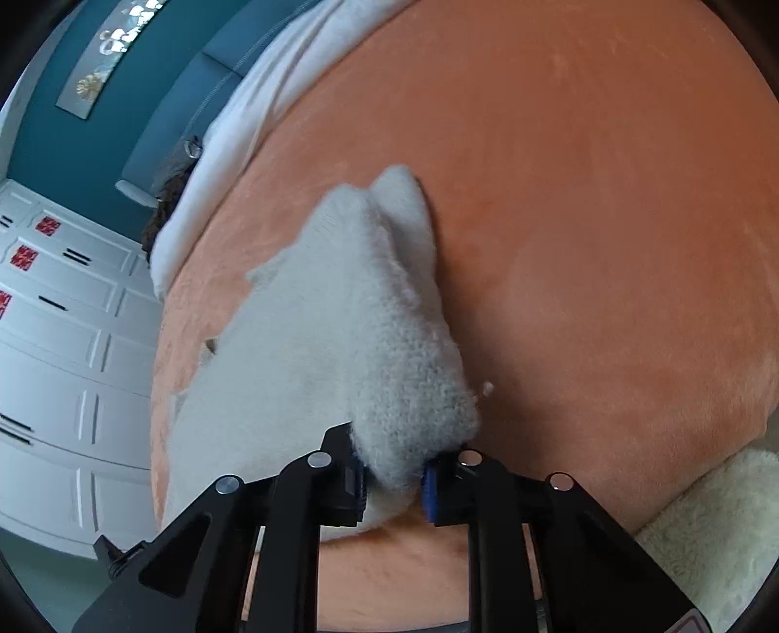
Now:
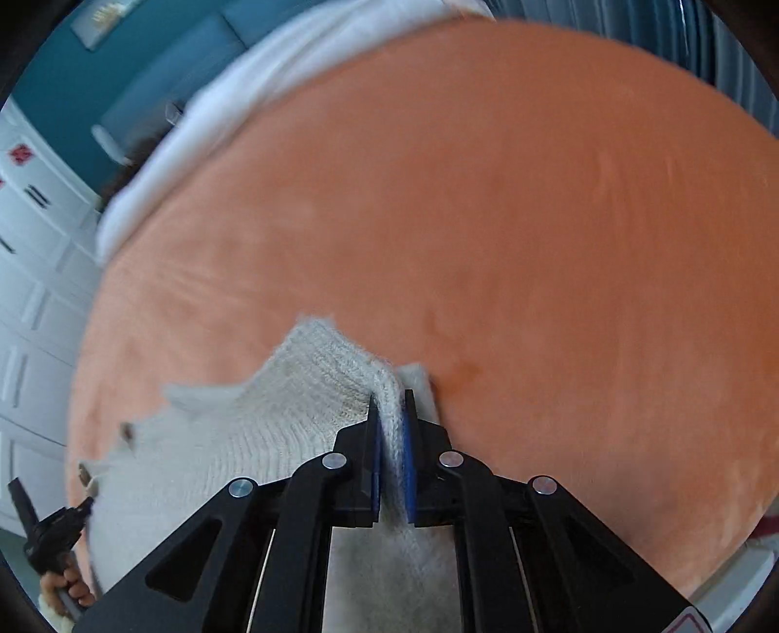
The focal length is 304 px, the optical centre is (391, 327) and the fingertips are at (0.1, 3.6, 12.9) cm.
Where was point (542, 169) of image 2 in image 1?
[508, 80]
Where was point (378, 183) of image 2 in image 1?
[391, 129]
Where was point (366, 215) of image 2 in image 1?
[388, 150]
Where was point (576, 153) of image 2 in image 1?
[534, 62]
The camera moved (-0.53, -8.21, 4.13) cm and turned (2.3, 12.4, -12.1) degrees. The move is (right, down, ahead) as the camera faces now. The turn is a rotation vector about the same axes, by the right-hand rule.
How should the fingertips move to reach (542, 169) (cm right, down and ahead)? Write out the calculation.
In image 1: (508, 80)
Lens distortion: too large to triangulate
Depth by eye ≈ 19.4 cm
Right of the camera ≈ 11.8 cm
Down from the camera ≈ -12.5 cm
From the fingertips = (right, down, depth) - fingertips = (11.8, -12.5, 19.4) - (0.1, 3.6, 12.9) = (11.7, -16.1, 6.5) cm
Would the fingertips close on that exact spot? no
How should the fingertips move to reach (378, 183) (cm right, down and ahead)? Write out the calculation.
In image 1: (391, 129)
Lens distortion: too large to triangulate
Depth by eye ≈ 25.1 cm
Right of the camera ≈ -1.2 cm
Down from the camera ≈ -12.9 cm
From the fingertips = (right, down, depth) - fingertips = (-1.2, -12.9, 25.1) - (0.1, 3.6, 12.9) = (-1.3, -16.5, 12.2) cm
Would the fingertips close on that exact spot? no
